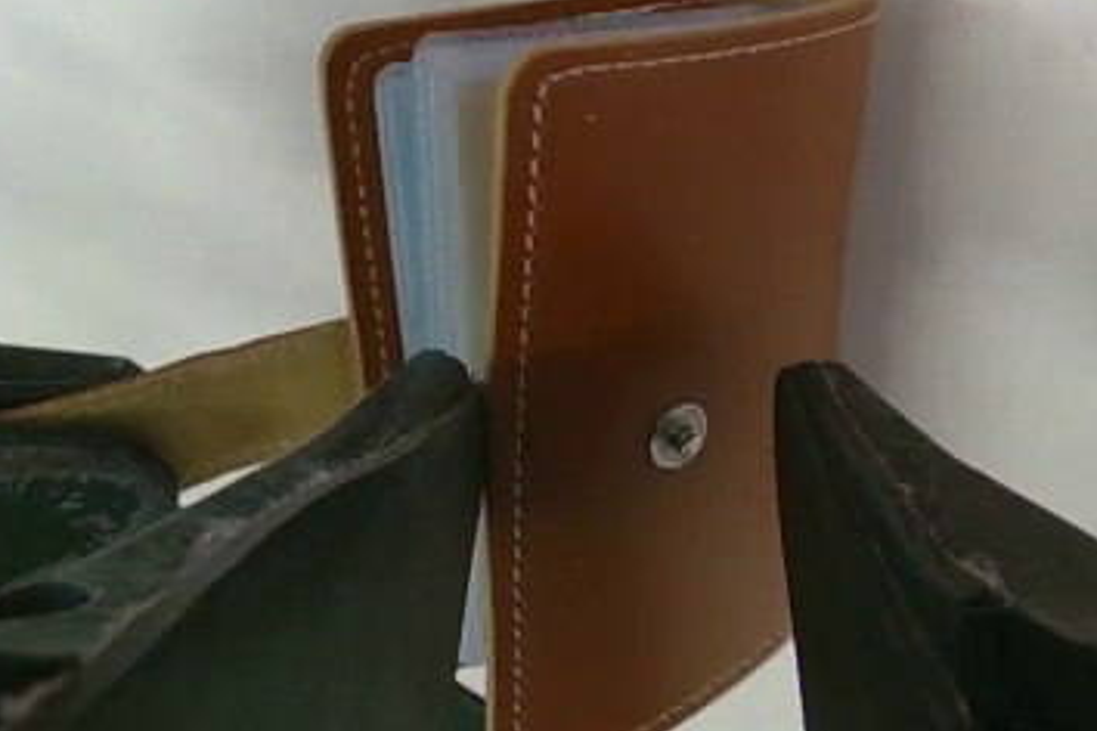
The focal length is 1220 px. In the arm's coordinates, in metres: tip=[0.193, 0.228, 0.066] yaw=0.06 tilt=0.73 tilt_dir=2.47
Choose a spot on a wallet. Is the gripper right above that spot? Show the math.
Wallet: pixel (674, 298)
Going straight down, the gripper lands at: (644, 392)
Offset right in the image ≈ 0.003 m
Offset up in the image ≈ 0.013 m
Image right, in the arm's axes = (cos(yaw), sin(yaw)) = (cos(0.06), sin(0.06)) = (0.998, 0.060)
Image up, in the arm's axes = (-sin(yaw), cos(yaw)) = (-0.060, 0.998)
Move = offset right * image right + offset up * image up = 0.003 * (0.998, 0.060) + 0.013 * (-0.060, 0.998) = (0.002, 0.013) m
Goal = tip + move = (0.193, 0.228) + (0.002, 0.013) = (0.195, 0.241) m
Distance to move = sqrt(0.002^2 + 0.013^2) = 0.013 m
Lined up (within 0.02 m)? 0.013 < 0.02, so yes
